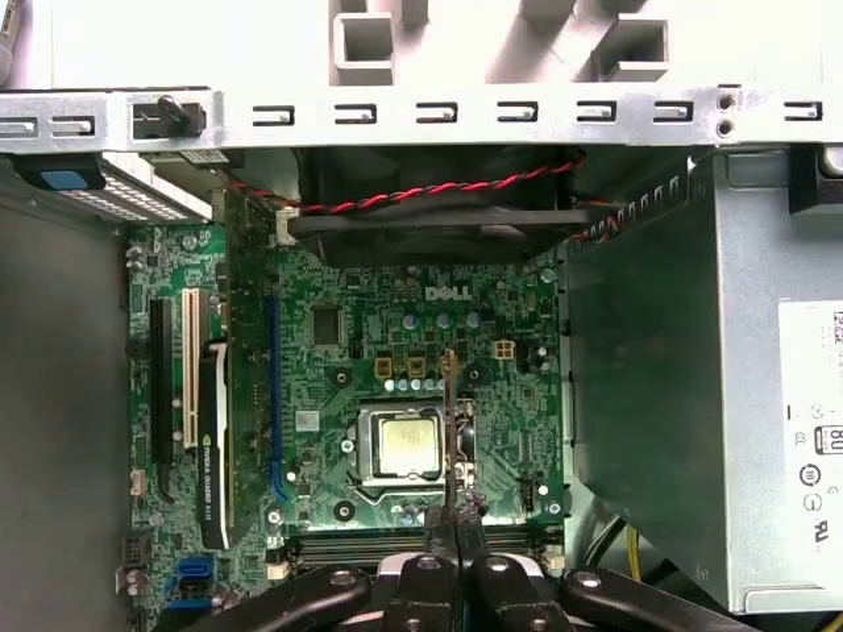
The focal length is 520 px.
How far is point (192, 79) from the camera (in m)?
0.31
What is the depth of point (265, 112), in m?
0.14
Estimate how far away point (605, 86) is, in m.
0.14
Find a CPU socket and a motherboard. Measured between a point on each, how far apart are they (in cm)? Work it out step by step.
CPU socket: pixel (393, 444), depth ~ 29.0 cm
Motherboard: pixel (287, 398), depth ~ 29.5 cm
Offset in the image plane ~ 6.5 cm
Depth offset = 29.5 - 29.0 = 0.5 cm
Straight-line distance = sqrt(offset in the image plane**2 + depth offset**2) = sqrt(6.5**2 + 0.5**2) = 6.5 cm
